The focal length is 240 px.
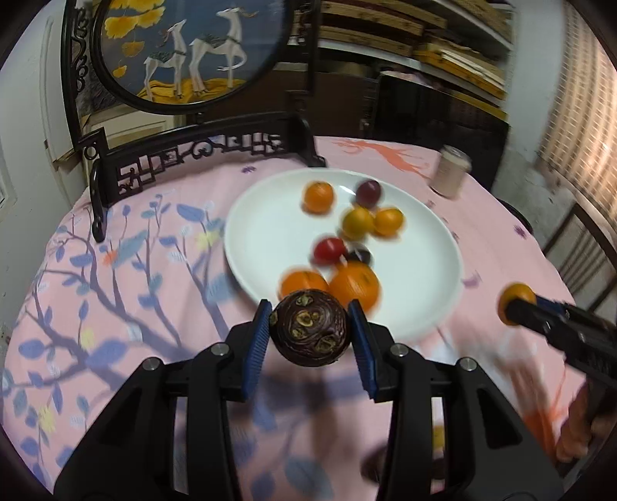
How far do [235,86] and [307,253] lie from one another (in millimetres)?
279

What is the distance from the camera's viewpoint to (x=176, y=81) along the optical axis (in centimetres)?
23.4

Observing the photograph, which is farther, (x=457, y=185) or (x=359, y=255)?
(x=457, y=185)

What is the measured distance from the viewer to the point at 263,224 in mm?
267

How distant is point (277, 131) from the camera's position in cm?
39.0

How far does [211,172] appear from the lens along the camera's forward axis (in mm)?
362

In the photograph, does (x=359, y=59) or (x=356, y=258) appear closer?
(x=356, y=258)

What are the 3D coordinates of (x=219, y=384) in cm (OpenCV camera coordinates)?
(-2.9, 4.5, 6.3)

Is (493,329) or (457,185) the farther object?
(457,185)

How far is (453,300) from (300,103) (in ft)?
1.275

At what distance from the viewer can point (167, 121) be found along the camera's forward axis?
32.77 inches

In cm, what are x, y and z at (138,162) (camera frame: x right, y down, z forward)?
(-26.0, -12.5, 27.8)

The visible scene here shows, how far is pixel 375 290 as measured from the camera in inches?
7.18

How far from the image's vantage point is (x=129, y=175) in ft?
0.917

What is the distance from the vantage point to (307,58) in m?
0.317

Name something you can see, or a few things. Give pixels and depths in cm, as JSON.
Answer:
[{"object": "white plate", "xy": [270, 216], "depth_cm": 27.9}, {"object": "dark brown passion fruit", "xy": [311, 328], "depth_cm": 10.3}]

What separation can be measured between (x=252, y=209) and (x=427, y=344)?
0.767 ft

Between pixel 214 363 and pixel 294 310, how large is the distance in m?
0.048
